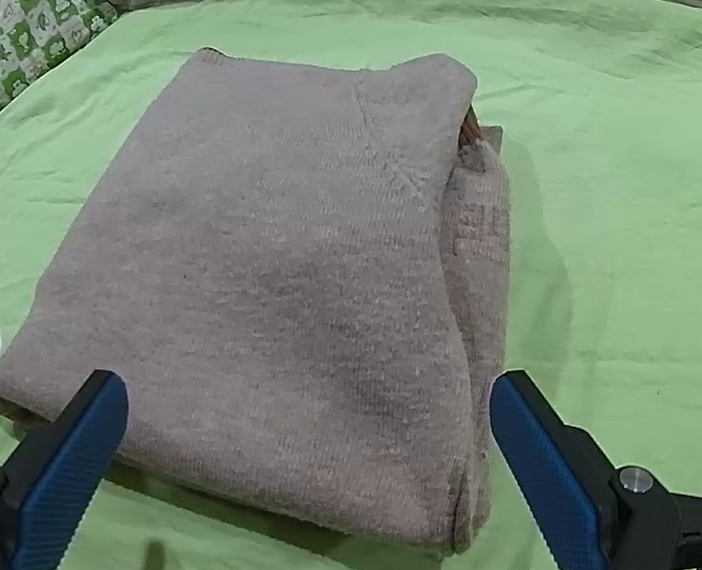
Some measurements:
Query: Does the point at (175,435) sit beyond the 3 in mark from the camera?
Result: Yes.
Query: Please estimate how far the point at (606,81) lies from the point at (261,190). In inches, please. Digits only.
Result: 11.0
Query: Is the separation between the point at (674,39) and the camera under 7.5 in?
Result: No.
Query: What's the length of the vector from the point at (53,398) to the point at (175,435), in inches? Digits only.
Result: 2.4
